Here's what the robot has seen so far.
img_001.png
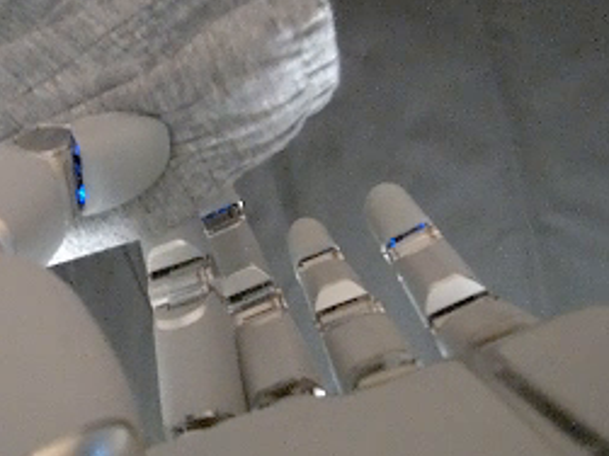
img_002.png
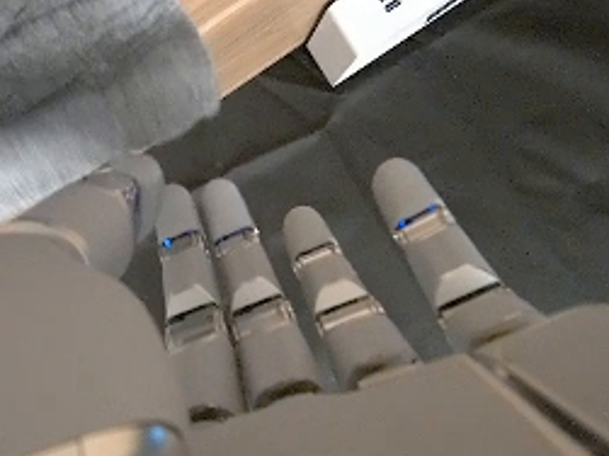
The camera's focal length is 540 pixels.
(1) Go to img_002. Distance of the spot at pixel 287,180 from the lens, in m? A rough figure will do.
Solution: 0.51
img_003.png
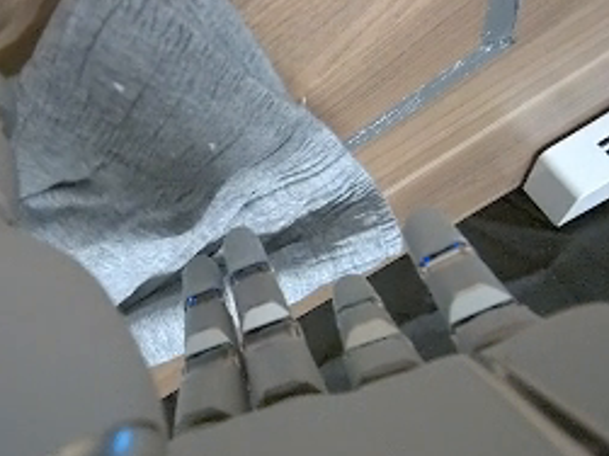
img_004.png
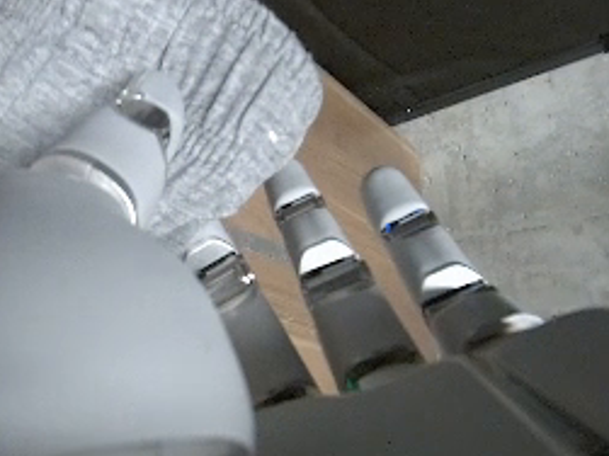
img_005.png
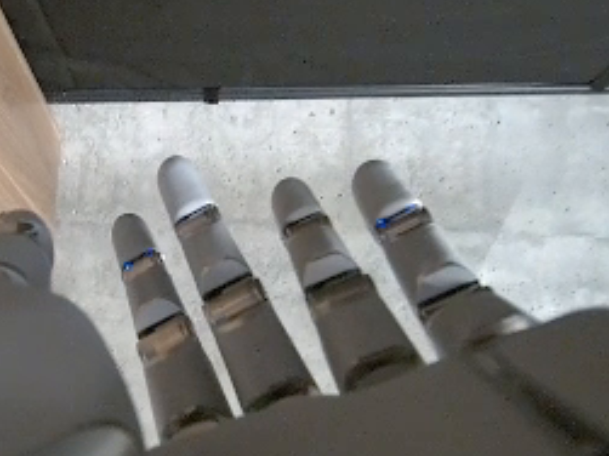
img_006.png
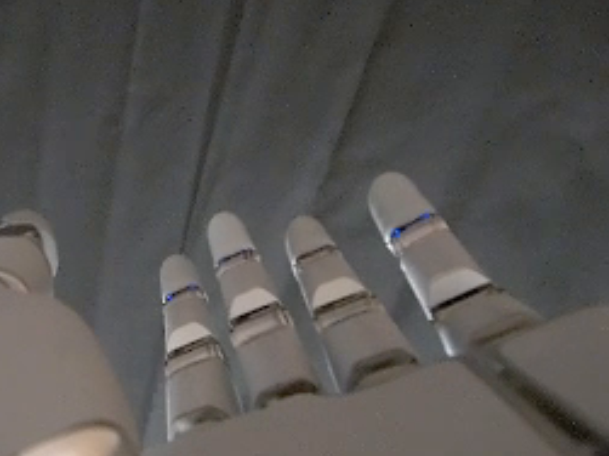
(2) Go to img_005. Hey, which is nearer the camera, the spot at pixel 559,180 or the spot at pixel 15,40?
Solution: spot at pixel 15,40
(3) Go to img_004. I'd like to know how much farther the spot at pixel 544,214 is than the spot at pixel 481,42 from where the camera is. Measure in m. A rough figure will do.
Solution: 0.19
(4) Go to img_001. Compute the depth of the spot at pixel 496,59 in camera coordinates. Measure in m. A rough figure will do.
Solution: 0.57
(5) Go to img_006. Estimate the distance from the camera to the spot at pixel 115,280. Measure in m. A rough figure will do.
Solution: 0.51
